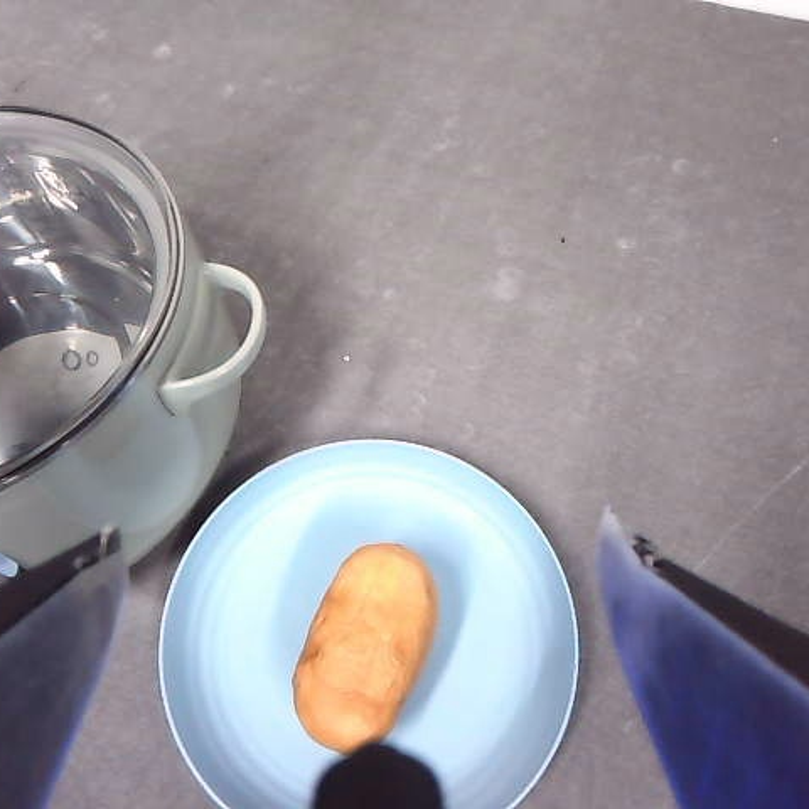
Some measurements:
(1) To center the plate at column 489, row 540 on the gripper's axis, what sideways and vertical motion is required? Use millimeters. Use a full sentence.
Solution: In the gripper frame, pointing the fingers straight at the plate at column 489, row 540 calls for a shift of 66 mm to the right and 139 mm down.
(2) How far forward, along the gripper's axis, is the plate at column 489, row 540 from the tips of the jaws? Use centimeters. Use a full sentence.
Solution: Moving straight along its axis, the tool tip reaches the level of the plate at column 489, row 540 after 23.0 cm.
